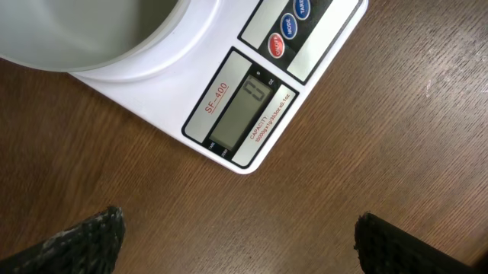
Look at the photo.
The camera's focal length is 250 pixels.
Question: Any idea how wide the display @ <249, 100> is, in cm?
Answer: 1.9

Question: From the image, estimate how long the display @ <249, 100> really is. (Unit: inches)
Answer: 2.0

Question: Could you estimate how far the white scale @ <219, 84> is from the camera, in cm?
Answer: 16.6

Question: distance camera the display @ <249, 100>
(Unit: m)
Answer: 0.171

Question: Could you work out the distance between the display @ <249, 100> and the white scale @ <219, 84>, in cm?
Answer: 2.3

